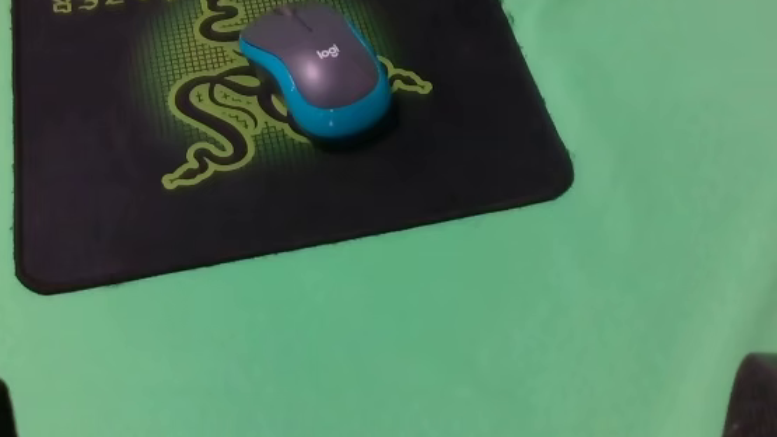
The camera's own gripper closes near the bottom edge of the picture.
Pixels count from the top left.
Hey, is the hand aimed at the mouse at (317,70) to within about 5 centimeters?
Yep
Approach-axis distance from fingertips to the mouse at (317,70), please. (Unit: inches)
12.2 inches
